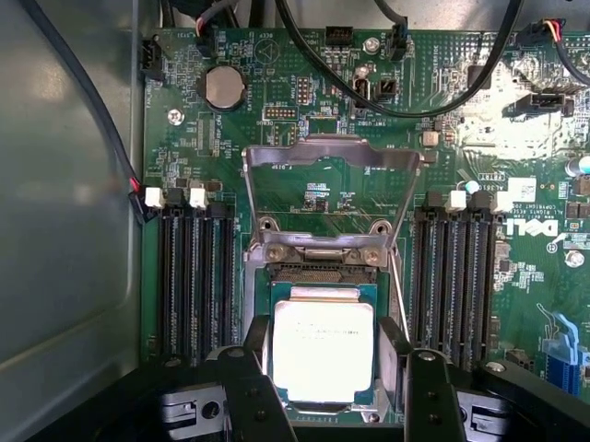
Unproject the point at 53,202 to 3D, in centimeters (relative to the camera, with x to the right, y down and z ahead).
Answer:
(-8.2, -0.8, 12.3)

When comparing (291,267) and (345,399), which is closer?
(345,399)

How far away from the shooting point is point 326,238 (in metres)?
0.173

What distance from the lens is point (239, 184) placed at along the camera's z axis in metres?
0.179

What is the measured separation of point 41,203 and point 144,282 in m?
0.074

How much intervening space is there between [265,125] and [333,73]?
0.142ft

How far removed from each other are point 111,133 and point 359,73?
0.112 metres

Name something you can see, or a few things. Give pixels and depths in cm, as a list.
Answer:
- square metal-framed socket (324, 273): 17.1 cm
- cpu (323, 354): 14.2 cm
- green motherboard (277, 101): 17.6 cm

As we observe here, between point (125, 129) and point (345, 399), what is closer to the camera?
point (345, 399)

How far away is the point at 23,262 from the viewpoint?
0.111 m

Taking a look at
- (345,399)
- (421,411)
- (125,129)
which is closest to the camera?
(421,411)

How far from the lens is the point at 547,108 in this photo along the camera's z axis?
161mm

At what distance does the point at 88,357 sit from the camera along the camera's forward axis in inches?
5.76

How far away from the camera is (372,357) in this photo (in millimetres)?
142

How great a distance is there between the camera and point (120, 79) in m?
0.162

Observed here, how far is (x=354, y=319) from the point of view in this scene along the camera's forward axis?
0.465 feet

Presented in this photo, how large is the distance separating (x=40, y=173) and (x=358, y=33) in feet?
0.483

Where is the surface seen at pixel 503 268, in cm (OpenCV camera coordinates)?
(10.1, 2.1, 17.4)
